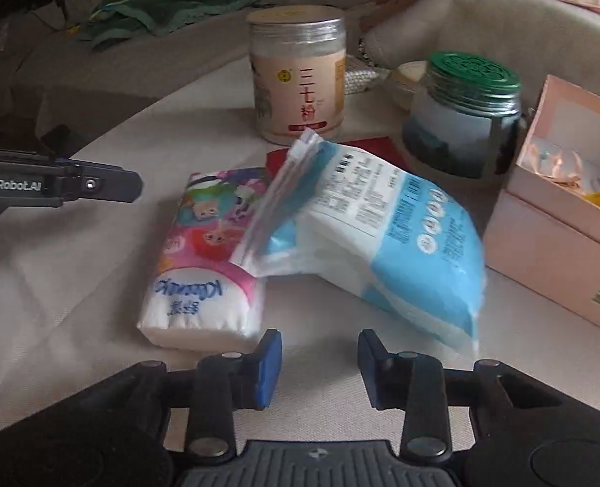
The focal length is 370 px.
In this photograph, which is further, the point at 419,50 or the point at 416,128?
the point at 419,50

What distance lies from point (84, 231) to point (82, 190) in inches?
3.90

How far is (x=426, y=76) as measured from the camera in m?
0.21

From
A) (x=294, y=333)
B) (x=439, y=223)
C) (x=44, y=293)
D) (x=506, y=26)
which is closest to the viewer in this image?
(x=439, y=223)

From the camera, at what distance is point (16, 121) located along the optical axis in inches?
43.38

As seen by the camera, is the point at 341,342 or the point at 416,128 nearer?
the point at 341,342

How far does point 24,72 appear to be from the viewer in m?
1.00

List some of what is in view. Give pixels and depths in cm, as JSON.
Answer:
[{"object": "pink Kleenex pack", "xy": [205, 264], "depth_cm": 17.1}, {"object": "blue-and-white tissue pack", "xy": [378, 235], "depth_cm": 15.0}, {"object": "tall jar", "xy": [297, 71], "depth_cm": 23.9}]

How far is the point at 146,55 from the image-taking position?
29.70 inches

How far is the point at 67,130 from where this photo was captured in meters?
0.94

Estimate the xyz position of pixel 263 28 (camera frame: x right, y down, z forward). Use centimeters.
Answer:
(-2.6, -14.8, 22.2)

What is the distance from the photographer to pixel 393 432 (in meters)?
0.14

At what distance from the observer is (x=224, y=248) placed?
0.18 m

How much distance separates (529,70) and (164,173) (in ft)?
1.16

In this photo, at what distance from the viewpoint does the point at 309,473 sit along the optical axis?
0.164ft

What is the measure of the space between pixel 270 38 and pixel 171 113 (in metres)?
0.17

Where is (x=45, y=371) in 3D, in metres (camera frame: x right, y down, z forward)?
(-0.143, 0.070, 0.160)

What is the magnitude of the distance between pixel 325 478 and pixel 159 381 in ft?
0.17
